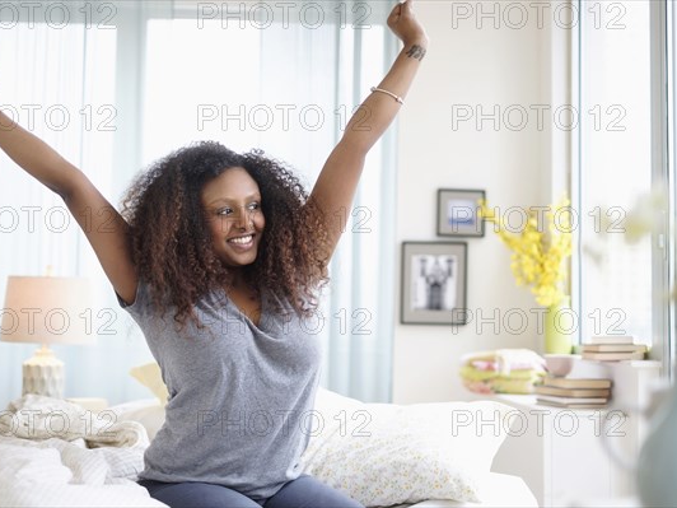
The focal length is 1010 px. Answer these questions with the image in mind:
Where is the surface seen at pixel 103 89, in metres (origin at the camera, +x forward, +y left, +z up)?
(4.79, 1.12, 0.78)

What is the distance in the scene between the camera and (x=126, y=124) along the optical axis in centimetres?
477

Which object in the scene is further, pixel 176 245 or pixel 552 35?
pixel 552 35

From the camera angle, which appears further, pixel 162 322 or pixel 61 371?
pixel 61 371

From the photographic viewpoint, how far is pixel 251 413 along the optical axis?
177 centimetres

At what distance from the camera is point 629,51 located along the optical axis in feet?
13.4

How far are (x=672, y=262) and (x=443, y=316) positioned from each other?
135 cm

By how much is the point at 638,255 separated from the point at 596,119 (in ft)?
2.62

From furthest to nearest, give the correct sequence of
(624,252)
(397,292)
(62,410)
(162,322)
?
(397,292)
(624,252)
(62,410)
(162,322)

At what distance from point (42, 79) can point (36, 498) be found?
12.1 ft

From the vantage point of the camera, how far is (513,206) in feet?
15.6

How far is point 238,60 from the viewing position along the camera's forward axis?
4872mm

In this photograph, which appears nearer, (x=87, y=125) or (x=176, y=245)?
(x=176, y=245)

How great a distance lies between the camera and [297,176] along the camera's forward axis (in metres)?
2.18

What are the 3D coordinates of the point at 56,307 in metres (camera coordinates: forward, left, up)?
(4.05, 1.14, -0.22)

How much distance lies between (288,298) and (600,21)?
2978 mm

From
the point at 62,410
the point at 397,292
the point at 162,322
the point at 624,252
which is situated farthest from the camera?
the point at 397,292

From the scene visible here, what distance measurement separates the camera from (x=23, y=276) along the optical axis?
13.4 feet

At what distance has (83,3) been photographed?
4828 millimetres

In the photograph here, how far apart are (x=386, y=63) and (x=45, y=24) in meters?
1.65

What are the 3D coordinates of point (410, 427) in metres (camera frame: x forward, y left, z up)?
(2.41, -0.17, -0.41)

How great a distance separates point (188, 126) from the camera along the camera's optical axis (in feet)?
15.7

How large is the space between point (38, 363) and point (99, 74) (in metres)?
1.46
